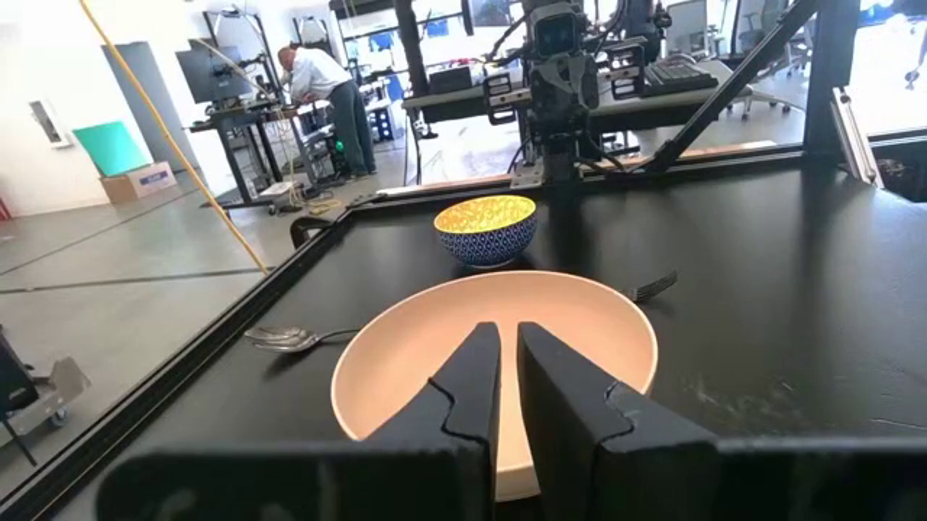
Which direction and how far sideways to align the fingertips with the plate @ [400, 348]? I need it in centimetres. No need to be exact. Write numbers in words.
Left: six centimetres

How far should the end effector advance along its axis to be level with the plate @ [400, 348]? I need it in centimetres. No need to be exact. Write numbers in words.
Twenty-three centimetres

